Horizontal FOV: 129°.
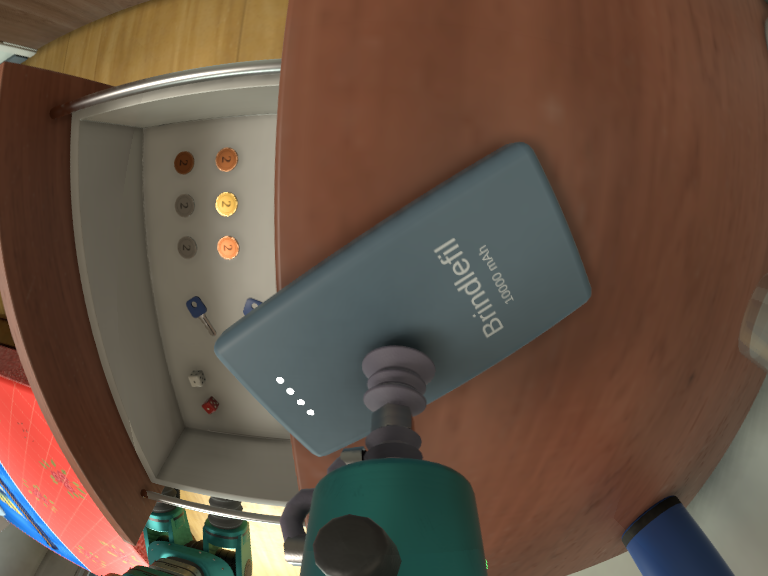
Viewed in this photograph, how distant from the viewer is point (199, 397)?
38.0cm

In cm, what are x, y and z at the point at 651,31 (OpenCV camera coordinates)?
(12.8, -12.2, 9.2)

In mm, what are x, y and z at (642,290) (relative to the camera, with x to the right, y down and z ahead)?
(127, 1, 134)

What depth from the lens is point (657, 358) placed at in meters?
0.149

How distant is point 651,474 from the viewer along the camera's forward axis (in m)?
0.192

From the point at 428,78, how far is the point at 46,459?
1592mm

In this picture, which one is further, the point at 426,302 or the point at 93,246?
the point at 93,246

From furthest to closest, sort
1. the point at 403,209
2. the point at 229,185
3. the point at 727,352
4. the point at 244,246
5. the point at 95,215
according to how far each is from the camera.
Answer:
the point at 244,246, the point at 229,185, the point at 95,215, the point at 727,352, the point at 403,209

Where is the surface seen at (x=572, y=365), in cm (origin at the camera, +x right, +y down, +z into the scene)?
(9.1, 3.7, 14.3)

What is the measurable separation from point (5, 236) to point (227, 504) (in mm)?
720

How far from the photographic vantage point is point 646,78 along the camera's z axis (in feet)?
0.330

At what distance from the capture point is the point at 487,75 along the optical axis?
4.00 inches

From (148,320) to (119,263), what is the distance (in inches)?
3.32

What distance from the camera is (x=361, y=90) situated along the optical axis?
0.102m

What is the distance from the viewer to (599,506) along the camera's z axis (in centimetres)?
19.5

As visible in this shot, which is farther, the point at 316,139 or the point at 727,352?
the point at 727,352

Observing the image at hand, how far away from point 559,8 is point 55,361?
395mm

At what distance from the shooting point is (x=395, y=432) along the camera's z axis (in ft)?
0.280

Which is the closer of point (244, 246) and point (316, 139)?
point (316, 139)

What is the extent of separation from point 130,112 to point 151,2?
1.072 metres

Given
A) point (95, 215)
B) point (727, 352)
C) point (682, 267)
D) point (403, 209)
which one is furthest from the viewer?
point (95, 215)

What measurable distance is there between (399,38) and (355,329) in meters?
0.103

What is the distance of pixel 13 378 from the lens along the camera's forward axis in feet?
1.977
